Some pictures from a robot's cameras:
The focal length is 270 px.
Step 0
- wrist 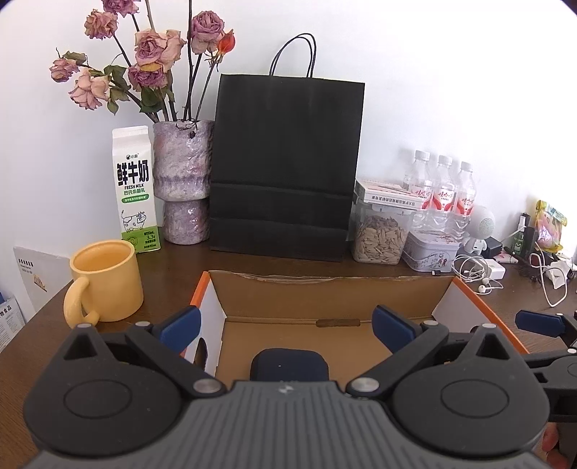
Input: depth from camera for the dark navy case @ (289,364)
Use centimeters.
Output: 22.6 centimeters.
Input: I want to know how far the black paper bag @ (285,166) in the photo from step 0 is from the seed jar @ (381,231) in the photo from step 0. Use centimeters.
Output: 20.7 centimeters.
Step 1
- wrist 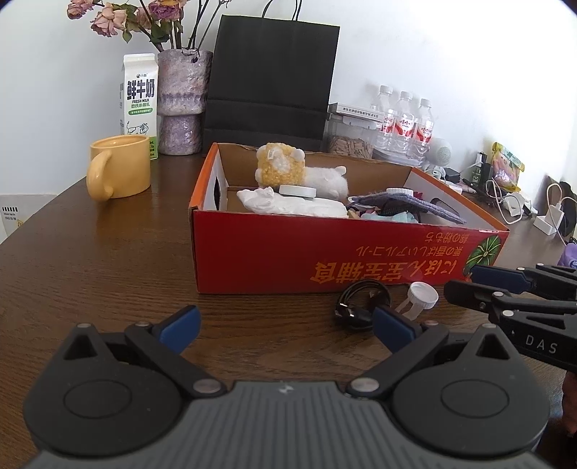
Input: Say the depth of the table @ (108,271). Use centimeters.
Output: 20.0 centimeters.
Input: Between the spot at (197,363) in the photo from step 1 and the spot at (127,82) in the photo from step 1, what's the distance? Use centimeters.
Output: 51.1 centimeters.
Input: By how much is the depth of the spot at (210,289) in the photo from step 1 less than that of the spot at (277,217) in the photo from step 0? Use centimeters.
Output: 28.2 centimeters.
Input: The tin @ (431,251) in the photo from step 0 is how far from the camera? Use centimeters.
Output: 46.5 centimeters.
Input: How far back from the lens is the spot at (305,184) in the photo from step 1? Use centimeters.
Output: 33.4 centimeters.
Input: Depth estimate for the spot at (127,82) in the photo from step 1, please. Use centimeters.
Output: 38.1 centimeters.
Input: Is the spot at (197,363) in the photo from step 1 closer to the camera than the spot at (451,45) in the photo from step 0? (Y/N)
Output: Y.
